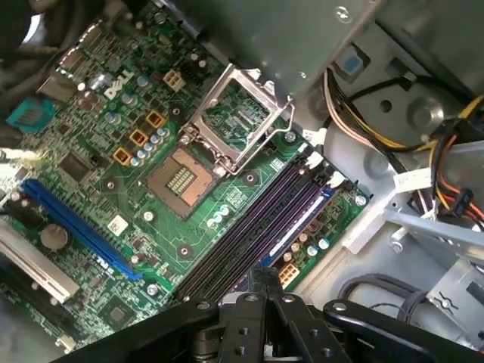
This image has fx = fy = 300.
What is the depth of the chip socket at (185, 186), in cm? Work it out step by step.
True span ≈ 4.0 cm
Edge pixels: (161, 164), (201, 200)
Span in the image = √((201 - 161)² + (200 - 164)²) = 54 px
Distance = focal length × true span / span in the image = 300 × 4.0 / 54 = 22.2 cm
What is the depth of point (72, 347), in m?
0.229
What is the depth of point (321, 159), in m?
0.209
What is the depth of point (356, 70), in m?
0.235
